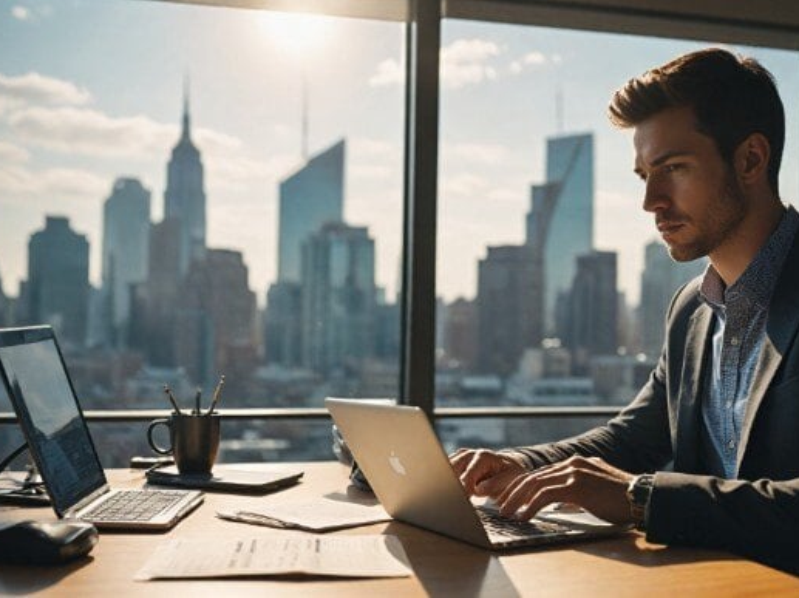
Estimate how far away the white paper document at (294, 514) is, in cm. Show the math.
Endpoints: (217, 514), (388, 514)
Physical size ≈ 27.1 cm
Size in pixels = 388 - 217 = 171 px
Focal length ≈ 1040 px
Depth = focal length × physical size / size in pixels = 1040 × 27.1 / 171 = 164.8 cm
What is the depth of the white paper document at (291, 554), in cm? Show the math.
Endpoints: (148, 557), (405, 554)
Physical size ≈ 33.0 cm
Size in pixels = √((405 - 148)² + (557 - 554)²) = 257 px
Depth = focal length × physical size / size in pixels = 1040 × 33.0 / 257 = 133.5 cm
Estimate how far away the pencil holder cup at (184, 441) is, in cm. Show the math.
Endpoints: (146, 438), (220, 438)
Physical size ≈ 14.2 cm
Size in pixels = 220 - 146 = 74 px
Depth = focal length × physical size / size in pixels = 1040 × 14.2 / 74 = 199.6 cm
